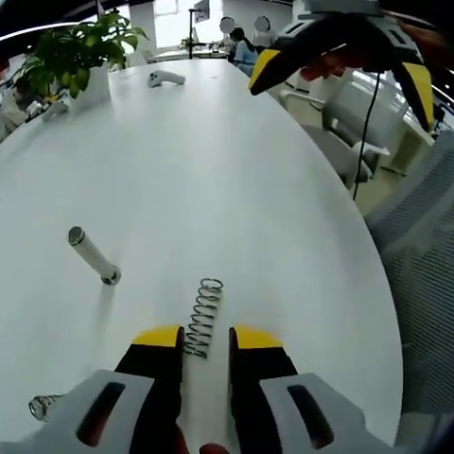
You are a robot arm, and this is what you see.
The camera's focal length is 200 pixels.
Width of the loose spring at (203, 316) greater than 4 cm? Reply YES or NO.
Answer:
NO
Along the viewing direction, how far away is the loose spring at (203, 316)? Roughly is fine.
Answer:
~13 cm
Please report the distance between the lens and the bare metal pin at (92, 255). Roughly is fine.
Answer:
~11 cm
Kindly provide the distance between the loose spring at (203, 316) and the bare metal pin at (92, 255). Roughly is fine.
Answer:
~8 cm
